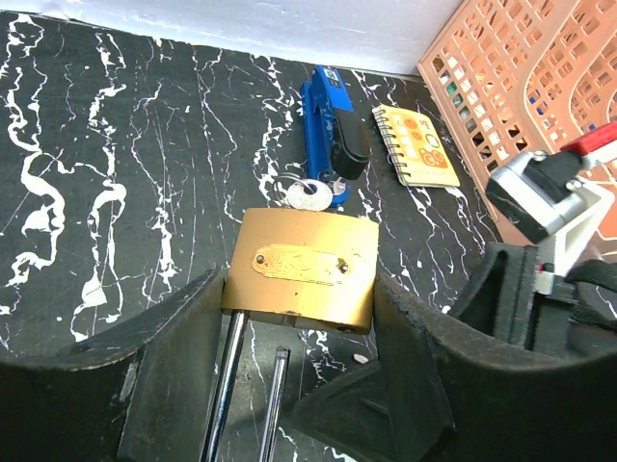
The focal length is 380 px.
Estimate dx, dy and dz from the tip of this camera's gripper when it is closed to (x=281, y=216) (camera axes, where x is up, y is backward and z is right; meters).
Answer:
(0.026, -0.003, -0.006)

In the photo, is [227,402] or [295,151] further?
[295,151]

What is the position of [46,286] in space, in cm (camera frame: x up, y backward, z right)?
(-3.2, -22.9, -15.6)

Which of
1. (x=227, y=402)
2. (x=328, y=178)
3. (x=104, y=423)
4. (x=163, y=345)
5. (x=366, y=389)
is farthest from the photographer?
(x=328, y=178)

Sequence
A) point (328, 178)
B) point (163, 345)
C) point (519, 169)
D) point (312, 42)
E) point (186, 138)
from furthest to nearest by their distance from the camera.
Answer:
point (312, 42) → point (328, 178) → point (186, 138) → point (519, 169) → point (163, 345)

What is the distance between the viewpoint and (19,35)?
304 mm

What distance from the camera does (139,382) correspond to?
75mm

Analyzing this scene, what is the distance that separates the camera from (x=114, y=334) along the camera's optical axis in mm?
85

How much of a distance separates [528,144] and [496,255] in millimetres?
312

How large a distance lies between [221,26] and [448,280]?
34.1cm

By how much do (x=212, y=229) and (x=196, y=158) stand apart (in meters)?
0.07

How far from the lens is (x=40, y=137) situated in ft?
0.89

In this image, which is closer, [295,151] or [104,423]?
[104,423]

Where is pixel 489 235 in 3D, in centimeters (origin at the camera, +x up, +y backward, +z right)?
(-0.2, -41.3, 20.6)

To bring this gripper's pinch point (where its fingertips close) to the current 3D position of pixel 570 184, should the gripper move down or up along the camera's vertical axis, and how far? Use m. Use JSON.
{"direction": "up", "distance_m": 0.042}

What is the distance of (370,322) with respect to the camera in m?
0.14

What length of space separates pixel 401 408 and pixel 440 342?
37 millimetres

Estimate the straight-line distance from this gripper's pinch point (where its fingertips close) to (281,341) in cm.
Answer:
13.4

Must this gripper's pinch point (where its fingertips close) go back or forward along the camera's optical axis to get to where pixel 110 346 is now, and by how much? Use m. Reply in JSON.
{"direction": "back", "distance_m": 0.073}

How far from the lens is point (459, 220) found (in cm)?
40.5

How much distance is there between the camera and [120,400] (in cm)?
6.7

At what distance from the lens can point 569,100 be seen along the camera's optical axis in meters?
0.42

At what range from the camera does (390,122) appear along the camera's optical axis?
42.1cm

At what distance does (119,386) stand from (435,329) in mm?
68

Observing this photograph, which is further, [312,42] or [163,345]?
[312,42]

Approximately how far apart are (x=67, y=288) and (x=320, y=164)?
22.4 centimetres

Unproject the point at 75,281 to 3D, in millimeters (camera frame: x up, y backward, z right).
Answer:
(-30, -236, -142)
